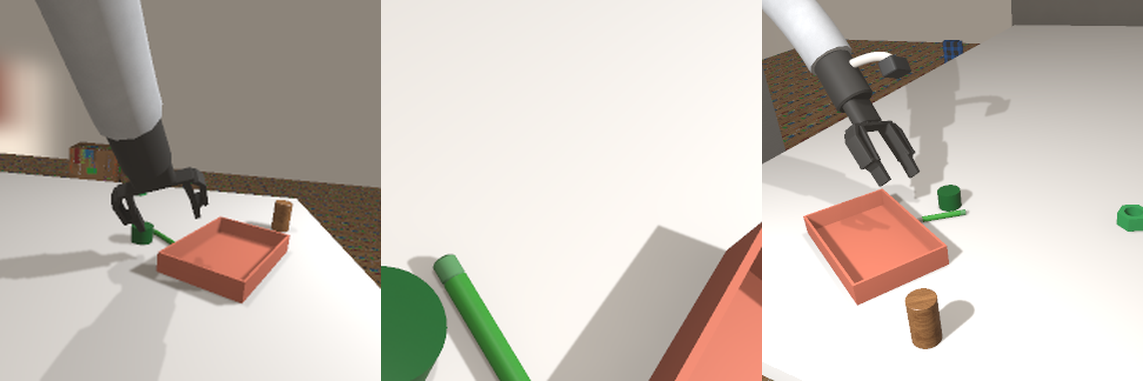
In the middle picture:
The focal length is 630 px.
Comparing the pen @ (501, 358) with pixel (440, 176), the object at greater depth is pixel (440, 176).
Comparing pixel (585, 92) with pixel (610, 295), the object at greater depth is pixel (585, 92).
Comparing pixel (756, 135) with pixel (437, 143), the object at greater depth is pixel (756, 135).
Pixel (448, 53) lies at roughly 28 cm from the camera.
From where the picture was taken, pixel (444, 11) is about 29 cm away.
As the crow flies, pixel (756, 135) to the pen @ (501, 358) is 19 cm.
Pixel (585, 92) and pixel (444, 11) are 7 cm apart.
